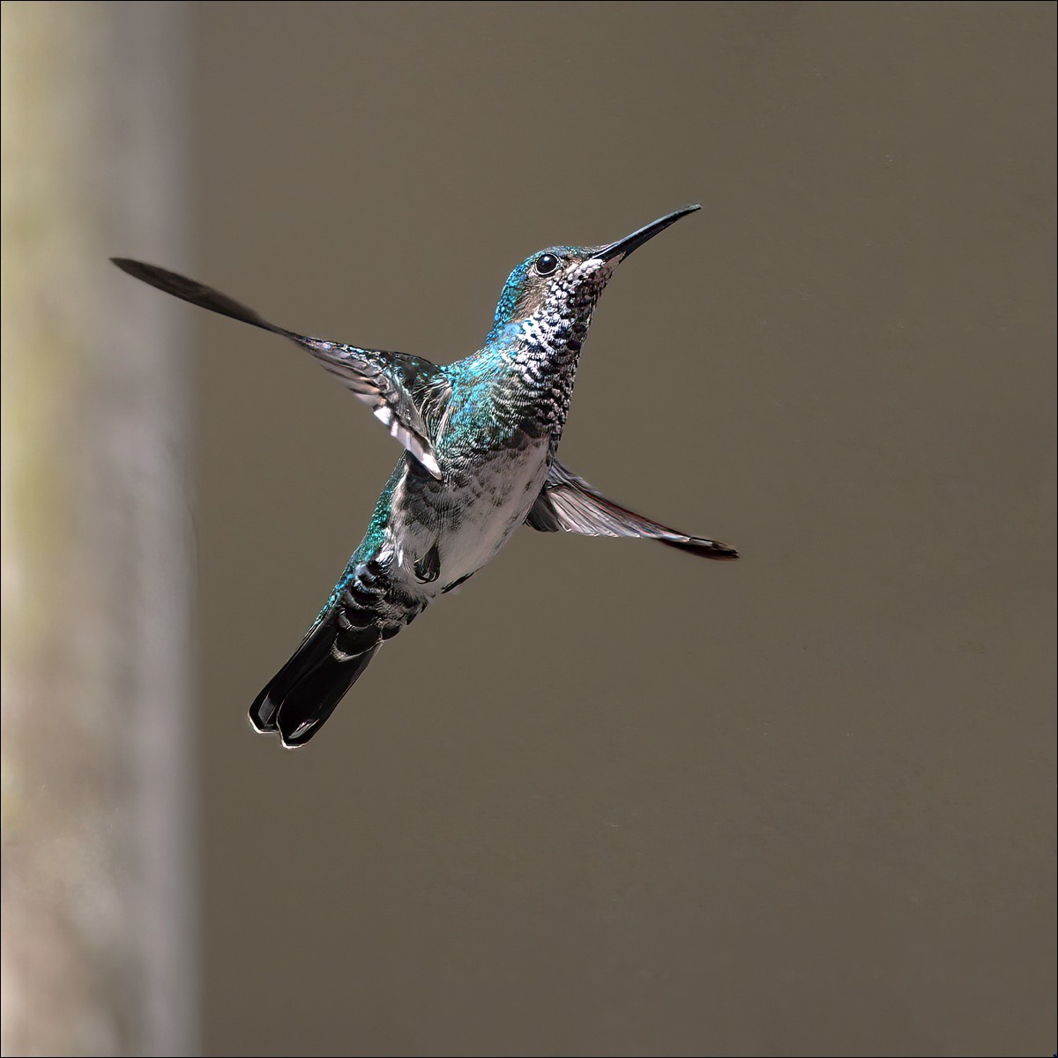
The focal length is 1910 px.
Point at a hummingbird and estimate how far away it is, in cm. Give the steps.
Position in the image: (450, 466)
Endpoints: (268, 729), (695, 204)
Size in pixels = √((695 - 268)² + (729 - 204)²) = 677 px
True size ≈ 10.5 cm
Distance from the camera = focal length × true size / size in pixels = 1910 × 10.5 / 677 = 29.6 cm
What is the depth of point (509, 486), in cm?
29.2
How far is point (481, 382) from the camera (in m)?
0.294
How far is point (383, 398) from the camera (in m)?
0.282
